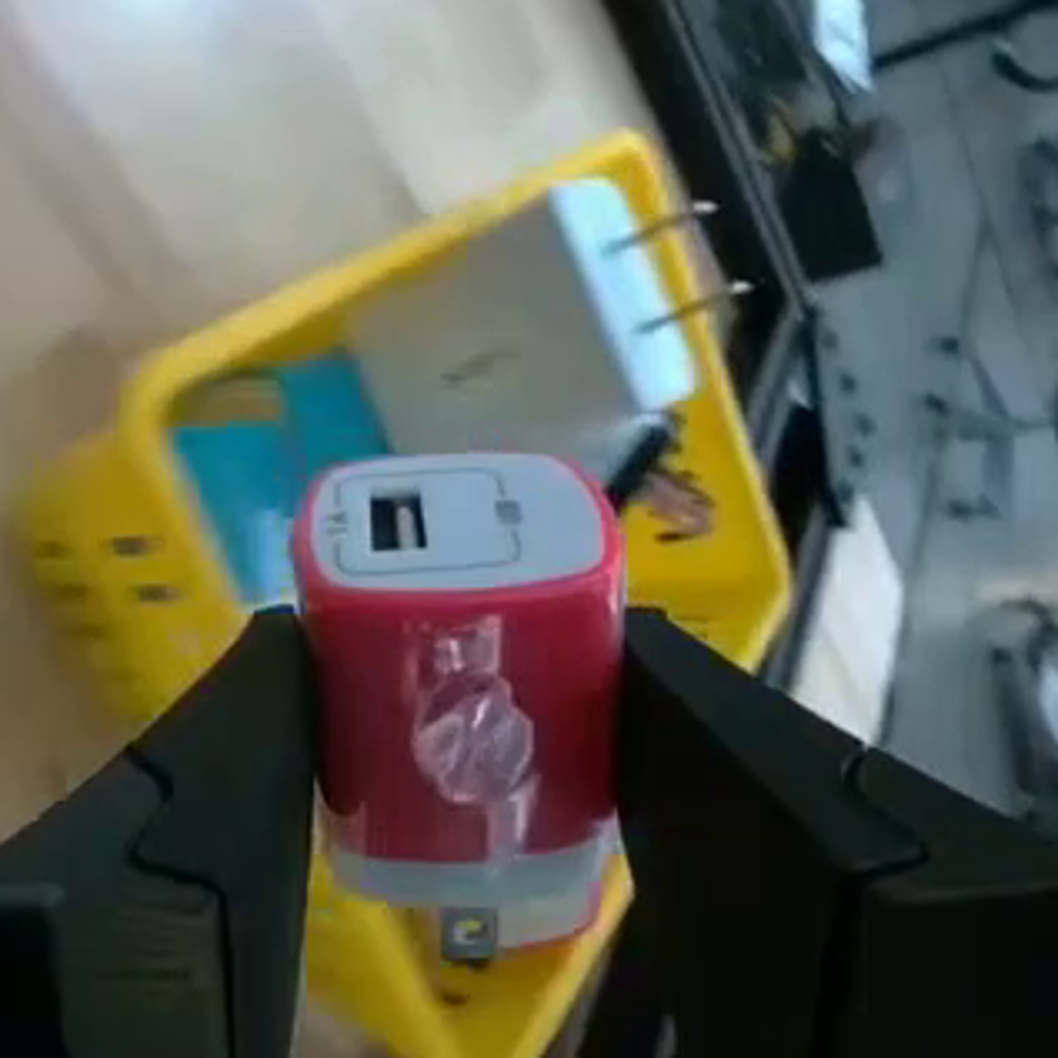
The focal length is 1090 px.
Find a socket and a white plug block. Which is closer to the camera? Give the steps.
Socket: pixel (448, 518), depth ≈ 9.7 cm
White plug block: pixel (508, 315), depth ≈ 16.8 cm
Comparison: 9.7 < 16.8
Answer: socket
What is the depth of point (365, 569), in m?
0.092
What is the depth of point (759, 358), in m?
0.370
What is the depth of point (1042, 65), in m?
3.367
